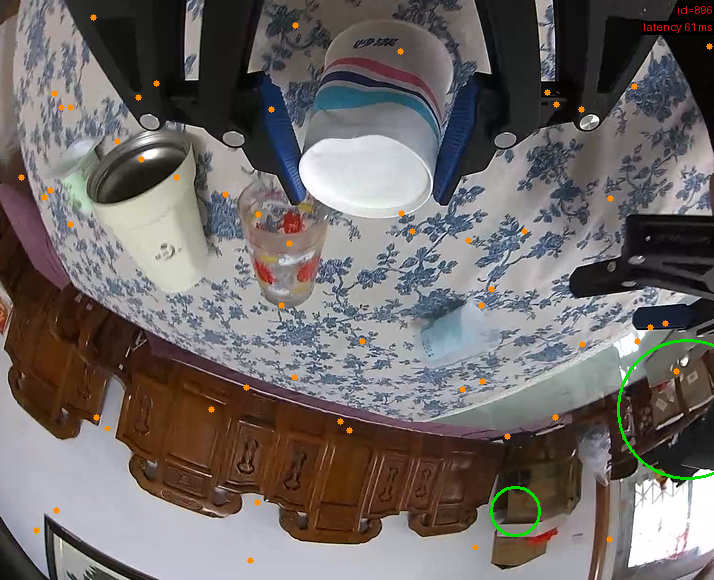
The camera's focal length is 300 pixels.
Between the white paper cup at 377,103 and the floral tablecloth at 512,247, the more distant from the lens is the floral tablecloth.
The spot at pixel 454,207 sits 21.4cm from the camera.
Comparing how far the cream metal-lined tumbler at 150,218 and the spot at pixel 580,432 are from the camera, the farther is the spot at pixel 580,432.
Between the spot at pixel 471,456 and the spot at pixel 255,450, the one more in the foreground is the spot at pixel 255,450.
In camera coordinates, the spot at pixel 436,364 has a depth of 31.5cm.
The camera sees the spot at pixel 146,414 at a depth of 94.2cm.
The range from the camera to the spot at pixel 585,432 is 121.2cm.
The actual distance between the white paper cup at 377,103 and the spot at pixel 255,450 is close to 134.6cm.
